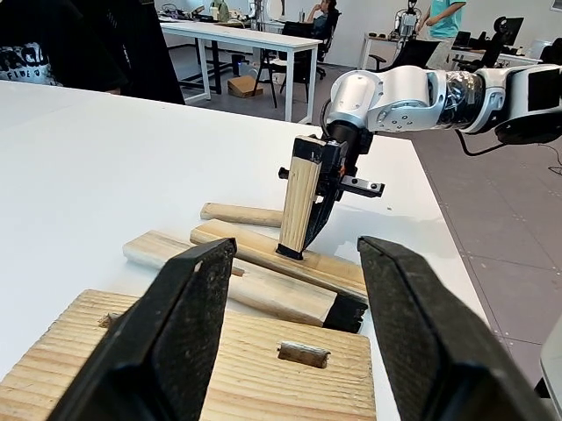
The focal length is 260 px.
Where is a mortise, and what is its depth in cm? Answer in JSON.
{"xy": [291, 351], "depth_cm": 20.5}
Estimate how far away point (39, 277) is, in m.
0.253
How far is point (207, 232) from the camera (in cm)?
29.8
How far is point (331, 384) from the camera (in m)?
0.183
